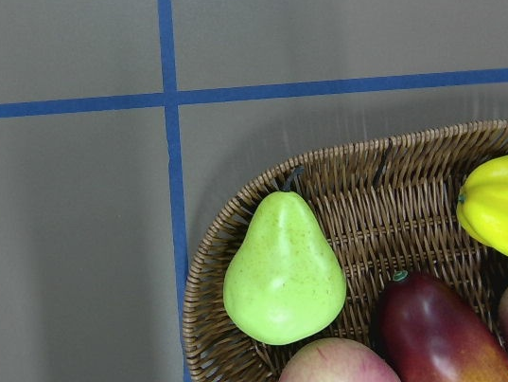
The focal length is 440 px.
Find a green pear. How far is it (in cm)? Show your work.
Position in the image: (283, 274)
Opposite edges: (254, 213), (303, 338)
Apparent span = sqrt((303 - 254)**2 + (338 - 213)**2) = 134 px
Actual span ~ 7.8 cm
Depth = focal length * actual span / apparent span = 440 * 7.8 / 134 = 25.6 cm
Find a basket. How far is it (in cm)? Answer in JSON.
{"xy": [365, 202], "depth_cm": 30.6}
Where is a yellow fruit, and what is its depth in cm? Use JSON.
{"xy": [489, 202], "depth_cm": 27.0}
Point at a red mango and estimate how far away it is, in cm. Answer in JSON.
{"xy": [441, 330], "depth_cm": 25.7}
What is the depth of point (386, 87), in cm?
31.8
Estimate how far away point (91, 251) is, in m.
0.32
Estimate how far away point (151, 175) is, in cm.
32.2
